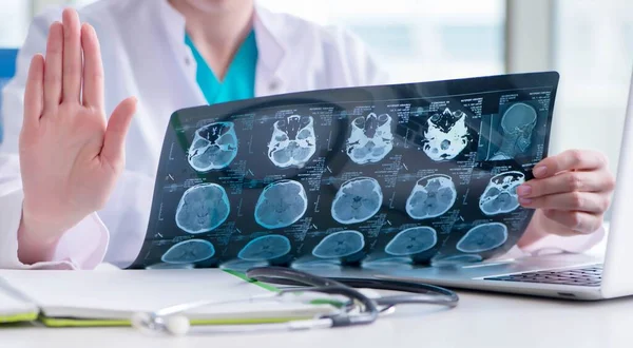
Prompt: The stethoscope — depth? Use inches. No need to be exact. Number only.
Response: 38

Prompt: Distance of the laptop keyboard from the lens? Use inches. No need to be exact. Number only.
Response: 43

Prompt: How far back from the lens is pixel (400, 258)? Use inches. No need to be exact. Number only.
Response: 49

